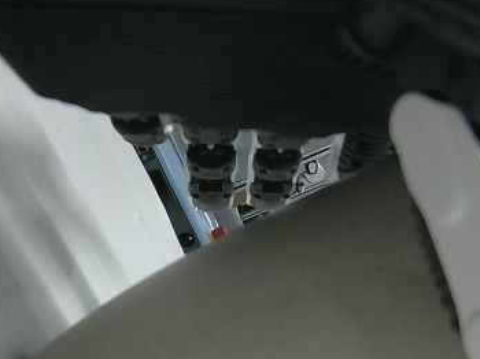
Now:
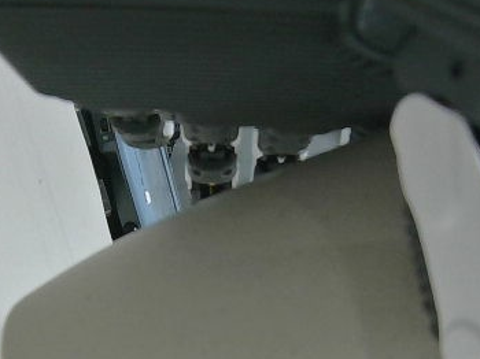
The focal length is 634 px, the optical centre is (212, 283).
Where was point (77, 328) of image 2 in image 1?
out of view
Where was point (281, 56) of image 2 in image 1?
on the gripper
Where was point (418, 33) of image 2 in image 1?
on the gripper
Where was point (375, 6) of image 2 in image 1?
on the gripper
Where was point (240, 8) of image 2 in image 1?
on the gripper
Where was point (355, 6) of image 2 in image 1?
on the gripper
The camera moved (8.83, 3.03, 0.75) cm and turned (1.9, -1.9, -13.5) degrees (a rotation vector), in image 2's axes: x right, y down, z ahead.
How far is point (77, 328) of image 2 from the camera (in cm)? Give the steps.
Match in image 1: out of view, so can't triangulate
Depth by eye ≈ 12.5 cm
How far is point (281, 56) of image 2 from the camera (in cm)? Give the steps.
Match in image 1: it moves with the camera, so can't triangulate
Depth by eye ≈ 8.0 cm
